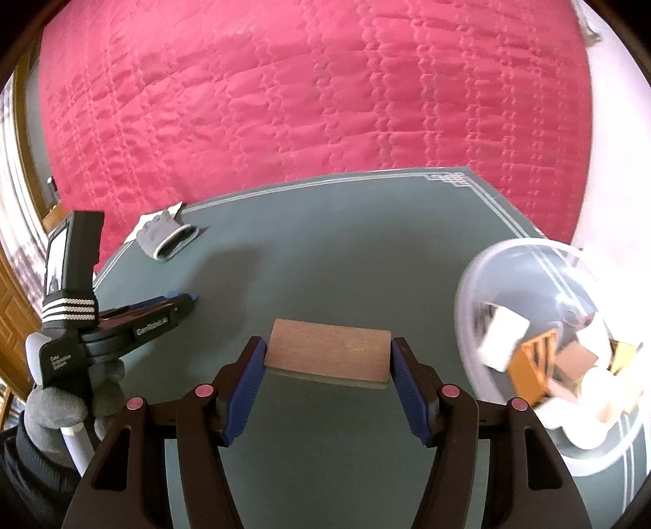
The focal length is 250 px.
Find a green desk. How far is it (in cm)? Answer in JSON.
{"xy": [325, 243], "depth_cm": 29.7}
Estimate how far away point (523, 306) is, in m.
0.175
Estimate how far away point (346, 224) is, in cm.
32.1
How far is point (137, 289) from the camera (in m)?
0.294
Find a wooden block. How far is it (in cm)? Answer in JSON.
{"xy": [328, 353], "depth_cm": 11.5}
